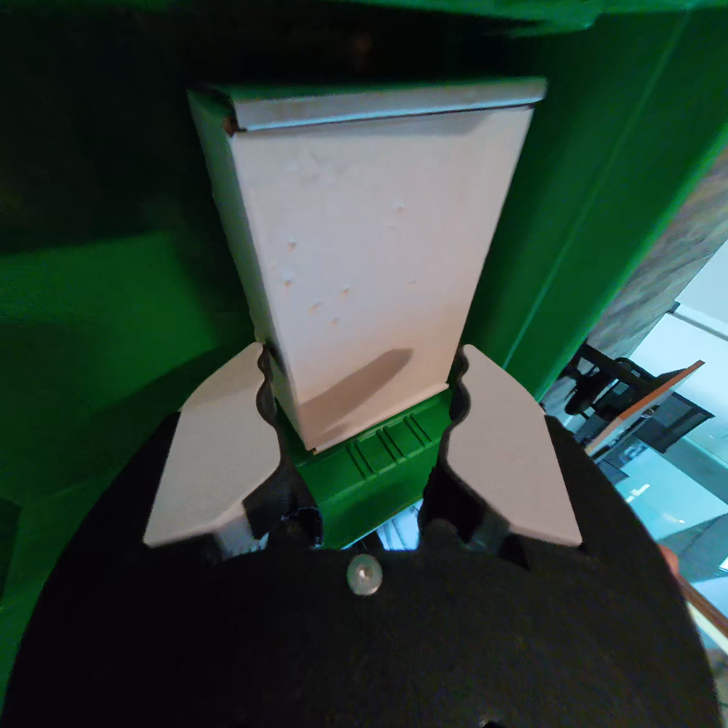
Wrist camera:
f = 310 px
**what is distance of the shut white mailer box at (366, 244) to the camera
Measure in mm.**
approximately 105 millimeters

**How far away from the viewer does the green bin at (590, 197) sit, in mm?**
approximately 120 millimeters

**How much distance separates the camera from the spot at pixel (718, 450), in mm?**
approximately 3874 millimeters

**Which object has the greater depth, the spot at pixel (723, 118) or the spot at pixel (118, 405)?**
the spot at pixel (118, 405)

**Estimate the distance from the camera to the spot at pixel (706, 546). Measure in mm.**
approximately 3849 millimeters

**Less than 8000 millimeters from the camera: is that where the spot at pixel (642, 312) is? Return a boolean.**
true

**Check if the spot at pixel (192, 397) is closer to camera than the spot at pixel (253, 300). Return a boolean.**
true

